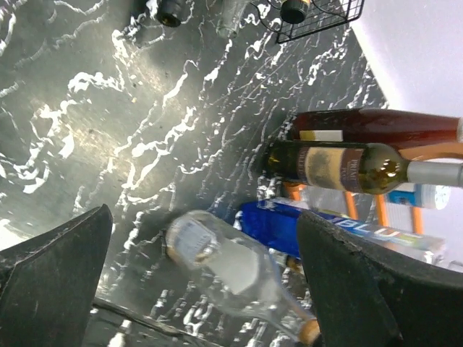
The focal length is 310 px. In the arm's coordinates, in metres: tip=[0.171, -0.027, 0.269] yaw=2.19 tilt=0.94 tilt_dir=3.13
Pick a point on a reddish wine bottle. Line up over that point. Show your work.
Reddish wine bottle: pixel (402, 129)
Going straight down, the gripper lands at: (58, 162)
Gap right in the picture ≈ 0.416 m
Gap up in the picture ≈ 0.036 m
Picture right, in the arm's axes = (cos(yaw), sin(yaw)) = (cos(2.19), sin(2.19)) = (-0.580, 0.814)
Picture up, in the arm's axes = (-sin(yaw), cos(yaw)) = (-0.814, -0.580)
Move = gap right · picture right + gap up · picture up = 0.416 · (-0.580, 0.814) + 0.036 · (-0.814, -0.580) = (-0.271, 0.318) m
Goal = tip + move = (0.171, -0.027) + (-0.271, 0.318) = (-0.100, 0.291) m
Distance to move = √((-0.271)² + 0.318²) = 0.418 m
Lined up before the move (within 0.02 m)? 0.418 ≥ 0.02, so no
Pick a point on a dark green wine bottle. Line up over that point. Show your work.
Dark green wine bottle: pixel (359, 168)
Going straight down, the gripper lands at: (58, 162)
Gap right in the picture ≈ 0.331 m
Gap up in the picture ≈ -0.015 m
Picture right, in the arm's axes = (cos(yaw), sin(yaw)) = (cos(2.19), sin(2.19)) = (-0.580, 0.814)
Picture up, in the arm's axes = (-sin(yaw), cos(yaw)) = (-0.814, -0.580)
Move = gap right · picture right + gap up · picture up = 0.331 · (-0.580, 0.814) + (-0.015) · (-0.814, -0.580) = (-0.180, 0.278) m
Goal = tip + move = (0.171, -0.027) + (-0.180, 0.278) = (-0.009, 0.251) m
Distance to move = √((-0.180)² + 0.278²) = 0.331 m
Lined up before the move (within 0.02 m)? 0.331 ≥ 0.02, so no
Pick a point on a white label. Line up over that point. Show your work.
White label: pixel (323, 135)
Going straight down, the gripper lands at: (58, 162)
Gap right in the picture ≈ 0.399 m
Gap up in the picture ≈ 0.024 m
Picture right, in the arm's axes = (cos(yaw), sin(yaw)) = (cos(2.19), sin(2.19)) = (-0.580, 0.814)
Picture up, in the arm's axes = (-sin(yaw), cos(yaw)) = (-0.814, -0.580)
Move = gap right · picture right + gap up · picture up = 0.399 · (-0.580, 0.814) + 0.024 · (-0.814, -0.580) = (-0.251, 0.311) m
Goal = tip + move = (0.171, -0.027) + (-0.251, 0.311) = (-0.080, 0.284) m
Distance to move = √((-0.251)² + 0.311²) = 0.400 m
Lined up before the move (within 0.02 m)? 0.400 ≥ 0.02, so no
